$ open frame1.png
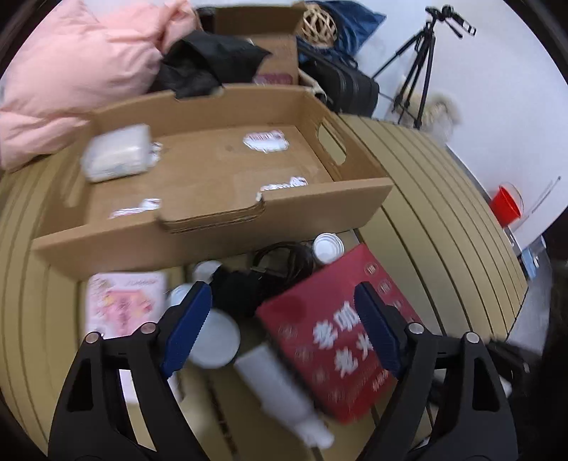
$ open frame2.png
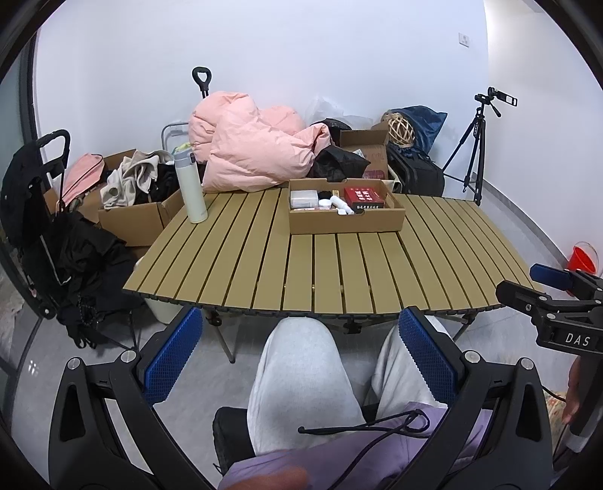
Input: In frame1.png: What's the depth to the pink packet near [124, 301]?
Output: 0.126 m
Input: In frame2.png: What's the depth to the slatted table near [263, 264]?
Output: 0.515 m
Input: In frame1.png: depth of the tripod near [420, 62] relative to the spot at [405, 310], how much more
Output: 0.460 m
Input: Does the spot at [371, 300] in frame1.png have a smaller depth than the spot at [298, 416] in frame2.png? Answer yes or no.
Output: Yes
